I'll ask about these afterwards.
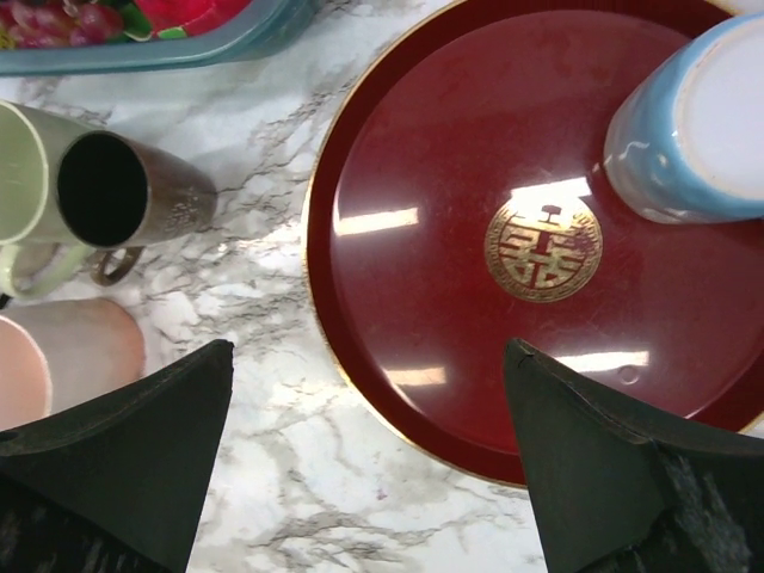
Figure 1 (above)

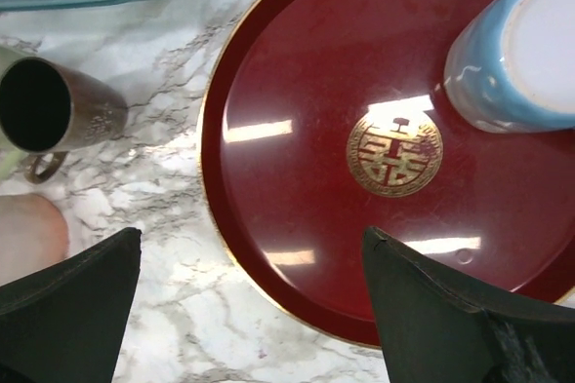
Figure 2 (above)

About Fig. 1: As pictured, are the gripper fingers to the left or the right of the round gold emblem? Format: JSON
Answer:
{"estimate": "left"}
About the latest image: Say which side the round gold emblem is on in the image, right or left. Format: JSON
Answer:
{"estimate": "right"}
